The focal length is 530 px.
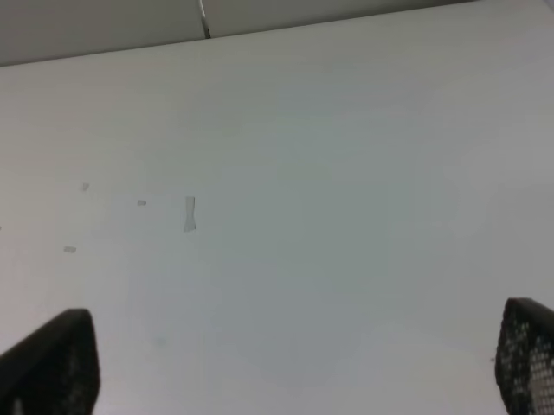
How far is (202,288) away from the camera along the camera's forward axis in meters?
0.432

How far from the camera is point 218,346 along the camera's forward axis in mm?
399

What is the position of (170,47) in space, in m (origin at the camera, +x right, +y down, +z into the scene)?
(-0.133, -0.197, 0.651)

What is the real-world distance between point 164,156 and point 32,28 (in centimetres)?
24.5

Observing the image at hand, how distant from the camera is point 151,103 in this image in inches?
23.02

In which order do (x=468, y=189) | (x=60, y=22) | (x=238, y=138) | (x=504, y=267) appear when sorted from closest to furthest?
1. (x=504, y=267)
2. (x=468, y=189)
3. (x=238, y=138)
4. (x=60, y=22)

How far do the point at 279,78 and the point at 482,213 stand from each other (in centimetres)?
27.1

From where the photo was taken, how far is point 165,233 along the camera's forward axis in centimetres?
47.0

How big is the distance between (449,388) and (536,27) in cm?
45.4

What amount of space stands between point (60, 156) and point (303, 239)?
271 millimetres

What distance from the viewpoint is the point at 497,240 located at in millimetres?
437

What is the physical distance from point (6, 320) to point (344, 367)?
27.0cm

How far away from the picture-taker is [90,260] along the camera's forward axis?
0.457 m

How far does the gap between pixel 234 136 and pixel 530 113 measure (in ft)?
0.970

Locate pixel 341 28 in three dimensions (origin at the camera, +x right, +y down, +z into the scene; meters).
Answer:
(0.076, -0.220, 0.647)

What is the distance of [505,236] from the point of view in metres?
0.439

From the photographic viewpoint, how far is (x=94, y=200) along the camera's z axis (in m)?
0.501

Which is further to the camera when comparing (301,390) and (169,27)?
(169,27)

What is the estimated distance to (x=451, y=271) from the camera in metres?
0.422

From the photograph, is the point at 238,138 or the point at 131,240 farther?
the point at 238,138

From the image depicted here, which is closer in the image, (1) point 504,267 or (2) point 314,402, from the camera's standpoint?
(2) point 314,402

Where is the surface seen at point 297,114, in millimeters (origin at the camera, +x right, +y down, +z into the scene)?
(19, -99, 557)

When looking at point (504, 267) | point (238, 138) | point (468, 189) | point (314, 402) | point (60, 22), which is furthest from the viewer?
point (60, 22)
